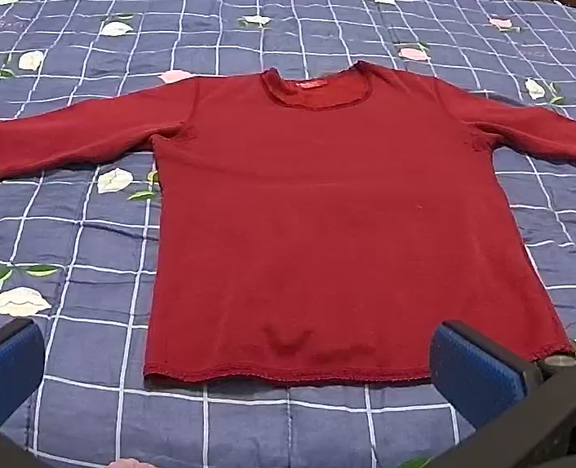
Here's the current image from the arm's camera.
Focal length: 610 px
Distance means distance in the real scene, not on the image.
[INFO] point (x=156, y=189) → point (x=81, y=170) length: 10 cm
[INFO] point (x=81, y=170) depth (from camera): 69 cm
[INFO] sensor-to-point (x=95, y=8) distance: 102 cm
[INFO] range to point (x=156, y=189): 67 cm
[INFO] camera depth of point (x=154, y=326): 53 cm
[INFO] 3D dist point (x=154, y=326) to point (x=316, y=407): 16 cm
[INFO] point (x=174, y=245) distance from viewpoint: 60 cm
